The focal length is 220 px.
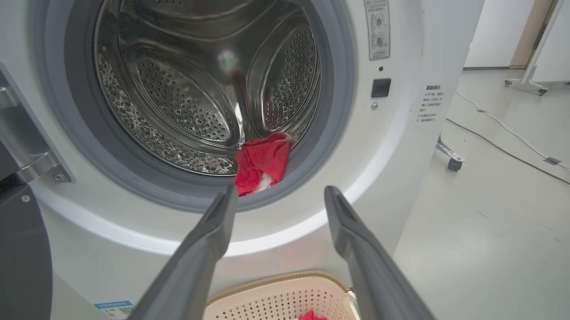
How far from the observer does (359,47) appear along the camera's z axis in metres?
0.221

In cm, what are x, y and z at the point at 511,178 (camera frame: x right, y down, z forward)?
(91.4, 1.6, 82.5)

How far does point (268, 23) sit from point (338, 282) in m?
0.528

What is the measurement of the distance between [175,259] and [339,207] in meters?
0.060

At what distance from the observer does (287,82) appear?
0.535 m

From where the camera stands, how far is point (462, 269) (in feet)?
1.739

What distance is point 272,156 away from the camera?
0.333 meters

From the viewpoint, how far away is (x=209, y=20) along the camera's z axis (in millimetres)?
423

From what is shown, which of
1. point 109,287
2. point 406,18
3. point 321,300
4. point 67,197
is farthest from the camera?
point 321,300

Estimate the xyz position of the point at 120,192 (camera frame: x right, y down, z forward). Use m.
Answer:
(-0.208, 0.024, 0.268)

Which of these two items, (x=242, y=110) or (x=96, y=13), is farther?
(x=242, y=110)

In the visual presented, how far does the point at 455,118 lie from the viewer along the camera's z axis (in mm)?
1333

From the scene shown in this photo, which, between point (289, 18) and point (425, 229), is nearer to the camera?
point (289, 18)

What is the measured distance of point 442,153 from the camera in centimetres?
99.5

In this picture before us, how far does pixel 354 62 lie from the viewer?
229 millimetres

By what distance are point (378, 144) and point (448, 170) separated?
0.827 m

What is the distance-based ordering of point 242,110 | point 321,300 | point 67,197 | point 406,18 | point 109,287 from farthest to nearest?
point 242,110 → point 321,300 → point 109,287 → point 67,197 → point 406,18

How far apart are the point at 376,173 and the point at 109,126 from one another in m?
0.350

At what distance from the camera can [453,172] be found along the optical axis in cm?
87.9

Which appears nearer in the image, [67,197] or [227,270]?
[67,197]

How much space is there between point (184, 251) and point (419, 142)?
0.994 ft

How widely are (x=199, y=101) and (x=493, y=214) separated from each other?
954 millimetres

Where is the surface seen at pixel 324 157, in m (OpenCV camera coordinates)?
(0.053, -0.022, 0.285)
